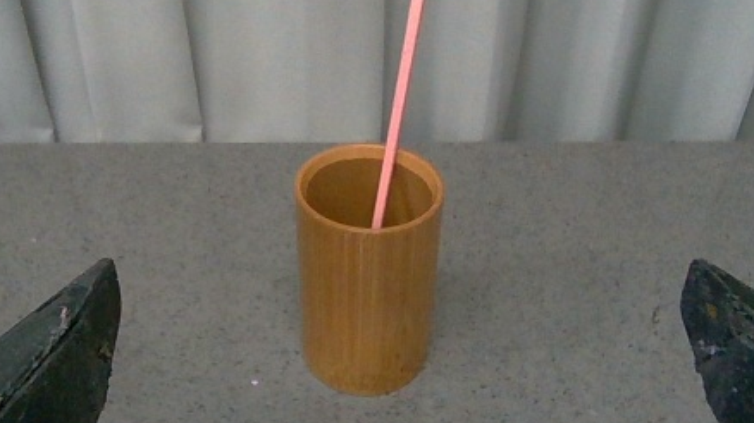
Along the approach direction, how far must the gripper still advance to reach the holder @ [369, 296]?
19.6 centimetres

